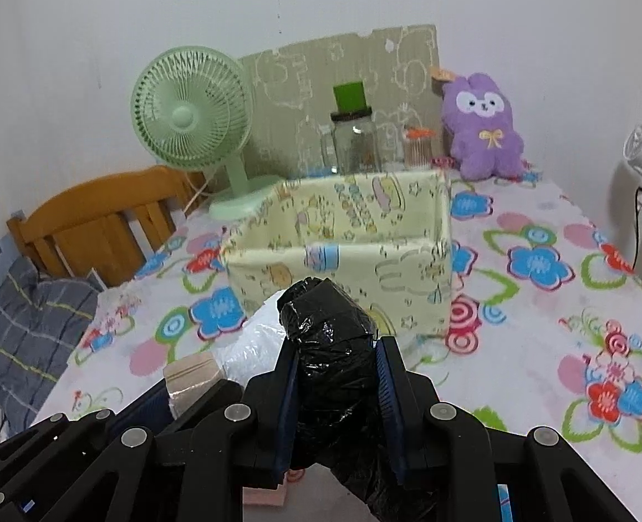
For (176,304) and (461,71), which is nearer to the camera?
(176,304)

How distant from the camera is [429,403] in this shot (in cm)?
8.1

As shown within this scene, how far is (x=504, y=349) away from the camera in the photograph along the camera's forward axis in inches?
9.98

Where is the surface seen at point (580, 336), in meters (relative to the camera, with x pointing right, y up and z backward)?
(0.230, -0.068, -0.234)

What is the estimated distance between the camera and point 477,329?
28.1cm

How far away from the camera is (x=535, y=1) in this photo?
435 mm

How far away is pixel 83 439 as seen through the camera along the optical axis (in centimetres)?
9.3

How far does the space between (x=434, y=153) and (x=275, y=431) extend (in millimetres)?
696

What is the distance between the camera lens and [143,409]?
4.66 inches

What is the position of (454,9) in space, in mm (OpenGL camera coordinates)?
(252, 490, -491)

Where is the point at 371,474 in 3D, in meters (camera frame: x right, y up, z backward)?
(0.017, -0.075, -0.102)

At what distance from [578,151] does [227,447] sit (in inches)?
33.88

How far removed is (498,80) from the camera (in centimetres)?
55.7

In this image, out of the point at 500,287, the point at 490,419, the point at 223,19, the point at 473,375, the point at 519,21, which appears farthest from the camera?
the point at 223,19

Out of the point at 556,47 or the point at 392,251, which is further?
the point at 556,47

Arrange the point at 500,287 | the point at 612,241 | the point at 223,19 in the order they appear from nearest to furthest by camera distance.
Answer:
the point at 500,287 < the point at 223,19 < the point at 612,241

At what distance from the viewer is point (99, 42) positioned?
1.925ft

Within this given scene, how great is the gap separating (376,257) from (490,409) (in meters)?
0.145

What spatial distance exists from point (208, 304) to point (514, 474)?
15.37 inches

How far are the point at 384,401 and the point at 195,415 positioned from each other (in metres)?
0.070

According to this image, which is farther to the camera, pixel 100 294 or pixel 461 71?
pixel 100 294

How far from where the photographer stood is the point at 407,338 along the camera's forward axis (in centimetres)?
28.9
